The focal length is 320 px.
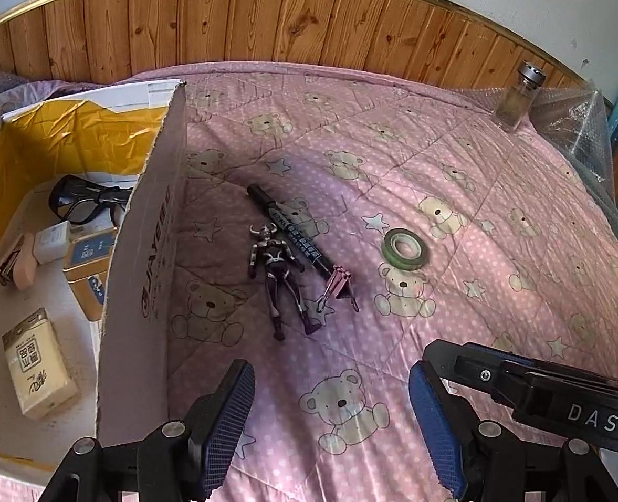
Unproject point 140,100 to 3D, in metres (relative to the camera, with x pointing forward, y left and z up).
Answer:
(0.252, 0.160, 0.145)

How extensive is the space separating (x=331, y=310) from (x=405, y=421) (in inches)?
4.38

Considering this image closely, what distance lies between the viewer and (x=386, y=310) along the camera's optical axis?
0.911 ft

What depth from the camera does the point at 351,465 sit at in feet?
0.628

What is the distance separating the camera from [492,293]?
1.024 ft

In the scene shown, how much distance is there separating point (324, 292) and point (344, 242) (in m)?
0.063

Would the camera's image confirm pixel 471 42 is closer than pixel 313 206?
No

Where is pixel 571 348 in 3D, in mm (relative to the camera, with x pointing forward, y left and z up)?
(268, -302, -105)

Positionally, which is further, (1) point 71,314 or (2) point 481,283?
(2) point 481,283

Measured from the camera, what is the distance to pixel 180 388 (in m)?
0.209

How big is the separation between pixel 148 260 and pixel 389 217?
0.253 meters

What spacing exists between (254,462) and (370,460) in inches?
3.33

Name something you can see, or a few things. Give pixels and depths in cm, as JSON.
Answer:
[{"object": "box", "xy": [143, 252], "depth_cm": 17.0}]

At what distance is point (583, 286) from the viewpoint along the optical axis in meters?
0.352

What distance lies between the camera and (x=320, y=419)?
0.211 meters

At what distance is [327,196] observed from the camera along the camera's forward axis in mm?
356

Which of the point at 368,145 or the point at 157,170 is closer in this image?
the point at 157,170

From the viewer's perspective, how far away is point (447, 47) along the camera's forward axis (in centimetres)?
54.5
